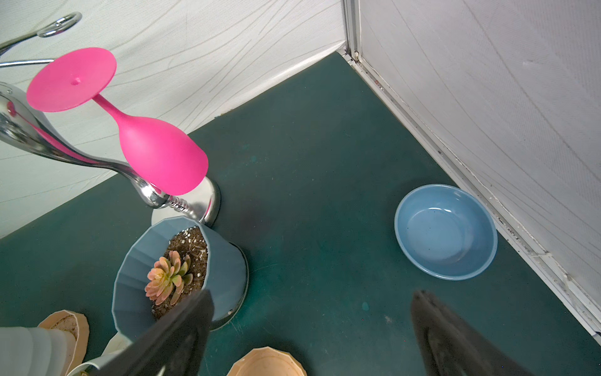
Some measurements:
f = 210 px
| the empty blue bowl at pixel (435, 238) distance from point (86, 337) | 62.1 centimeters |
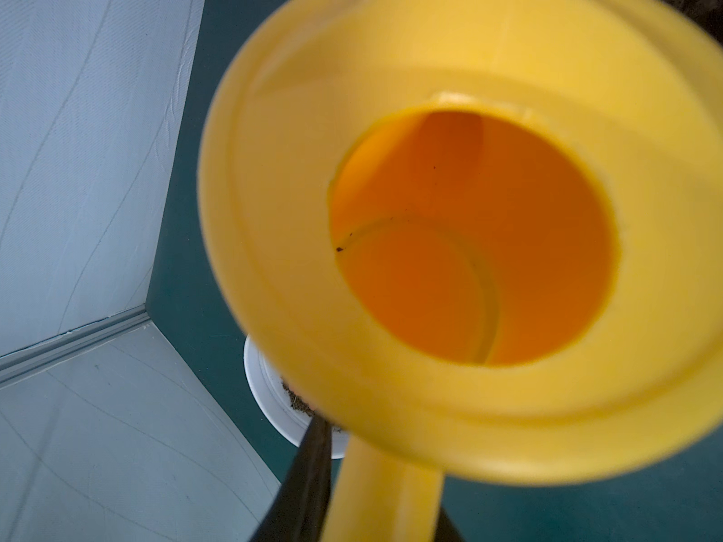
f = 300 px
| point (633, 499) distance from point (150, 147) | 65.0 centimeters |
